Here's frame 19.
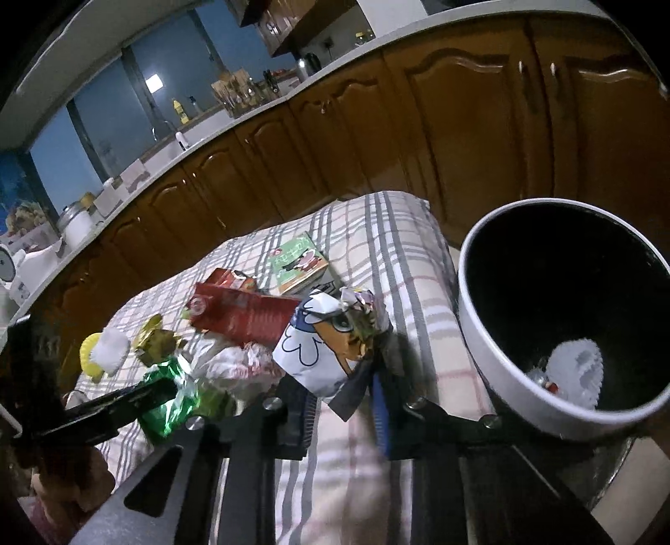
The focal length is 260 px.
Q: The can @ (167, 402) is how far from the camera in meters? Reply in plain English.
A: Looking through the camera, the can @ (167, 402) is about 0.14 metres away.
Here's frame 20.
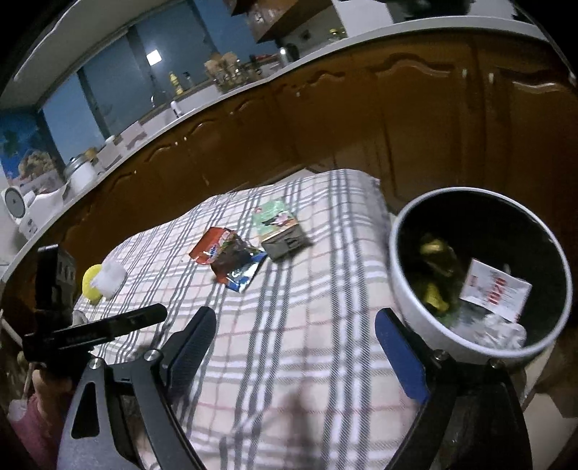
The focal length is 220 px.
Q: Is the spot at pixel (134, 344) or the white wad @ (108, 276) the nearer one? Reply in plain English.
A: Checking the spot at pixel (134, 344) against the white wad @ (108, 276), the one with less depth is the spot at pixel (134, 344).
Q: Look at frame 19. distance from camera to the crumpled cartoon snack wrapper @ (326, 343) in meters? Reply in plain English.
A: The camera is separated from the crumpled cartoon snack wrapper @ (326, 343) by 0.09 metres.
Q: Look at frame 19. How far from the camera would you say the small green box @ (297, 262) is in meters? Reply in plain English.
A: As far as I can tell, the small green box @ (297, 262) is 0.24 metres from the camera.
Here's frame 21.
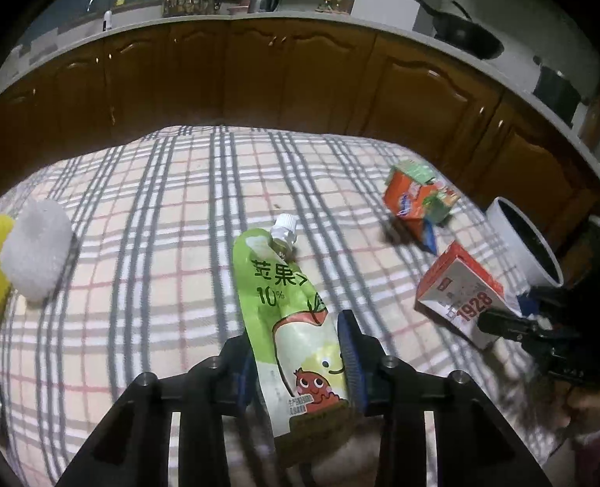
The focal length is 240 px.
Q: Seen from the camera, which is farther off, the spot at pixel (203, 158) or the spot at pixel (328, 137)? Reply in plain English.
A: Of the spot at pixel (203, 158) and the spot at pixel (328, 137), the more distant from the viewpoint is the spot at pixel (328, 137).
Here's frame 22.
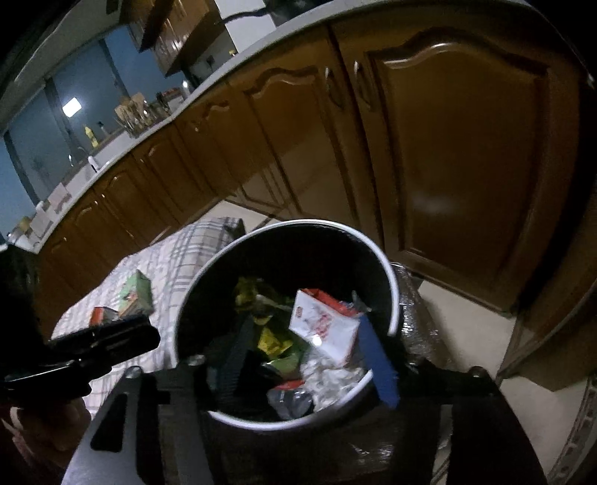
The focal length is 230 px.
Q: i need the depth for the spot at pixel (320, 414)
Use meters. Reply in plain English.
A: Relative to the camera, the spot at pixel (320, 414) sits at a depth of 0.11 metres.
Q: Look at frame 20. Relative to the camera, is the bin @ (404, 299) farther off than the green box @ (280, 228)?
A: No.
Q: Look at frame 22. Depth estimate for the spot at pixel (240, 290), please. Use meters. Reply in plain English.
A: The spot at pixel (240, 290) is at a depth of 0.25 metres.
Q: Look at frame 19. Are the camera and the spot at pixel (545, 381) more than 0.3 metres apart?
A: No.
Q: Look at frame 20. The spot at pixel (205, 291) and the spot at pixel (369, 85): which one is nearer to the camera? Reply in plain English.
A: Checking the spot at pixel (205, 291) against the spot at pixel (369, 85), the one with less depth is the spot at pixel (205, 291).
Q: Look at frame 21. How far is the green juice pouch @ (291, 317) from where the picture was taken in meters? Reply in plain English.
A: As far as I can tell, the green juice pouch @ (291, 317) is 0.11 metres from the camera.
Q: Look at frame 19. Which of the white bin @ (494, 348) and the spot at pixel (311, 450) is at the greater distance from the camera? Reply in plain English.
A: Between the white bin @ (494, 348) and the spot at pixel (311, 450), the one lying at greater depth is the spot at pixel (311, 450).
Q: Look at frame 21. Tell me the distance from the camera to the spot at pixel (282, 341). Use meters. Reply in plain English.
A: The spot at pixel (282, 341) is at a depth of 0.10 metres.
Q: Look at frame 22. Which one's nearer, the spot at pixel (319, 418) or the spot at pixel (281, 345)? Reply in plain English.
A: Of the spot at pixel (319, 418) and the spot at pixel (281, 345), the one in front from the camera's view is the spot at pixel (319, 418).
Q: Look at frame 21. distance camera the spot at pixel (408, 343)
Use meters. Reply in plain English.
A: The depth of the spot at pixel (408, 343) is 0.15 metres.
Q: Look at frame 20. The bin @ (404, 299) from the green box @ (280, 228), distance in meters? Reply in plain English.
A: The distance from the bin @ (404, 299) to the green box @ (280, 228) is 0.15 metres.
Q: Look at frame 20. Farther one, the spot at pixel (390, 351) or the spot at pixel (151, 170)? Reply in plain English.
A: Out of the spot at pixel (390, 351) and the spot at pixel (151, 170), the one further from the camera is the spot at pixel (151, 170).
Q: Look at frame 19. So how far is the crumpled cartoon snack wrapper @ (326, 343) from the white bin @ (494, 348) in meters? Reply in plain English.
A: The actual distance between the crumpled cartoon snack wrapper @ (326, 343) and the white bin @ (494, 348) is close to 0.08 metres.
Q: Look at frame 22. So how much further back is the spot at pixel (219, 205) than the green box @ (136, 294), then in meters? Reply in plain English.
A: Compared with the green box @ (136, 294), the spot at pixel (219, 205) is farther from the lens by 1.32 metres.
